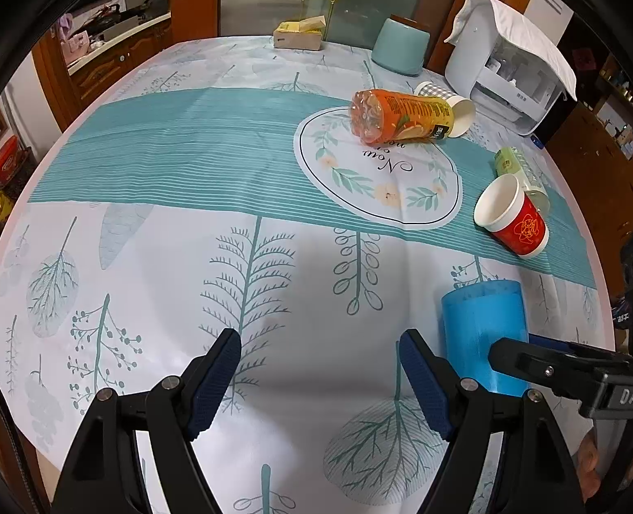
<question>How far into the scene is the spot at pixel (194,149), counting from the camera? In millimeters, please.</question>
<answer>221 millimeters from the camera.</answer>
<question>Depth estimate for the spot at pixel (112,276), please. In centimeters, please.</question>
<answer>It's about 15.2 centimeters away.</answer>
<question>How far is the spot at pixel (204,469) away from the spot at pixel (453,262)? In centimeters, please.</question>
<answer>Straight line: 25.6 centimeters.</answer>
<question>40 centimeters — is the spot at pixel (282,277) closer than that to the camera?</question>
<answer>Yes.</answer>
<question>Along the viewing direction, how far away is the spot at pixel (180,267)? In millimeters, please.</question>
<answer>The depth is 165 millimeters.</answer>
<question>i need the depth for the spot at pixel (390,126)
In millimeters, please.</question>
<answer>Depth: 223 millimeters.</answer>
